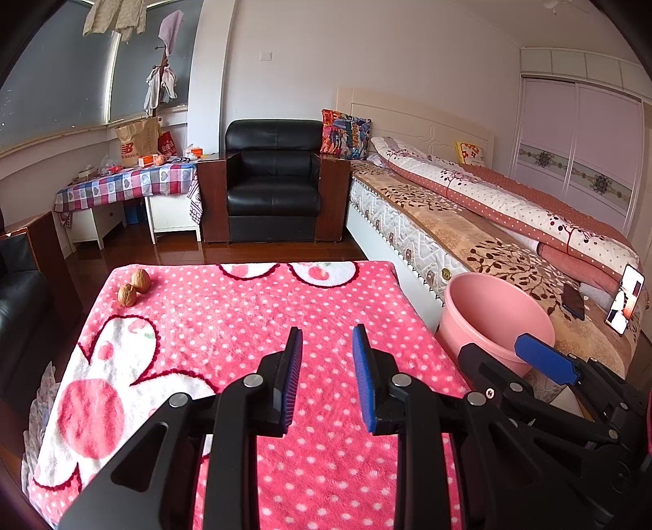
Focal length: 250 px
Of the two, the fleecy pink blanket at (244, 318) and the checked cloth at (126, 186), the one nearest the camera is the fleecy pink blanket.
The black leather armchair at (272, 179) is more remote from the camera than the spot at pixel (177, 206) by 0.23m.
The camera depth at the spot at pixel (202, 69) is 1.33m.
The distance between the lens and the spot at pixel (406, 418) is 0.06m.
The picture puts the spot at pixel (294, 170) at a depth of 1.72m.
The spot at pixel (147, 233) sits 1.58m from the camera.
